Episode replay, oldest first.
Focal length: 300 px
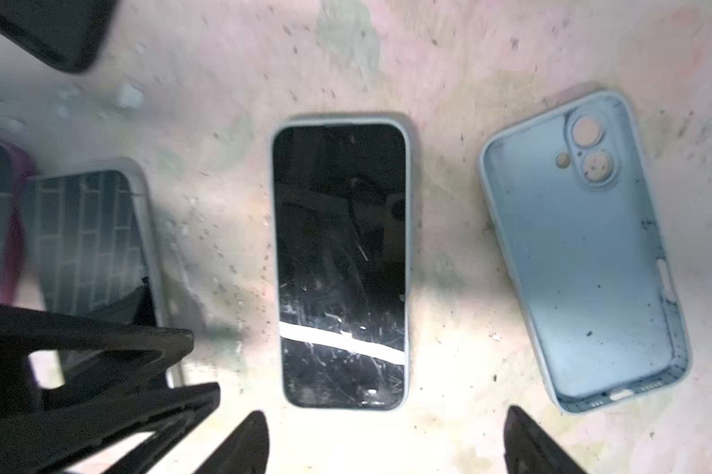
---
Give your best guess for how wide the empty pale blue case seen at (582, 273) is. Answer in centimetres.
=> The empty pale blue case seen at (582, 273): about 8.2 centimetres.
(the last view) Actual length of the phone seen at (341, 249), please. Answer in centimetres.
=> 15.6 centimetres.
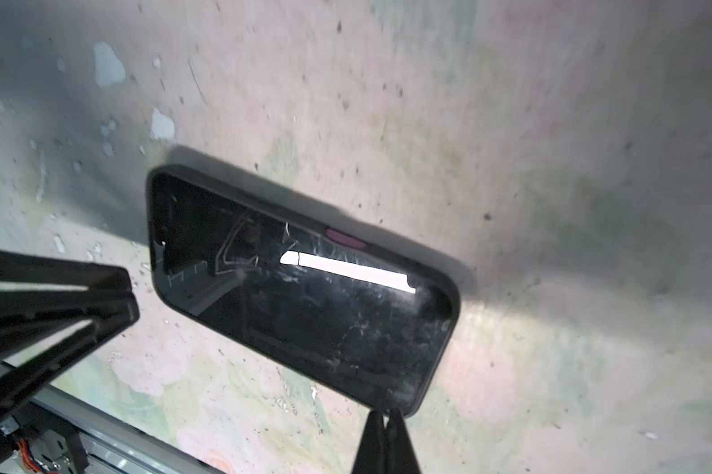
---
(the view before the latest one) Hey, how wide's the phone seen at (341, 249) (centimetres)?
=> That'd be about 7.6 centimetres.
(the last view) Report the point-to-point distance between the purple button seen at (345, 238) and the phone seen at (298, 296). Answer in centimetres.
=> approx 3.8 centimetres
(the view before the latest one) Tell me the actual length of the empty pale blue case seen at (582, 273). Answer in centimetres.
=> About 15.7 centimetres.
